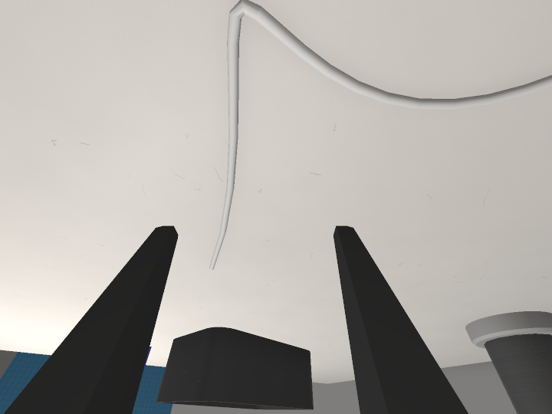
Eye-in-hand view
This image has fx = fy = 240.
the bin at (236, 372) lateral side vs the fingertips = Left
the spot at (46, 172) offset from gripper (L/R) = 11.7 centimetres to the left
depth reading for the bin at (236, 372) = 32.5 centimetres
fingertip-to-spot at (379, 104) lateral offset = 5.3 centimetres to the right
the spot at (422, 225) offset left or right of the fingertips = 10.6 centimetres to the right
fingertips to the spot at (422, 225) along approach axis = 2.9 centimetres
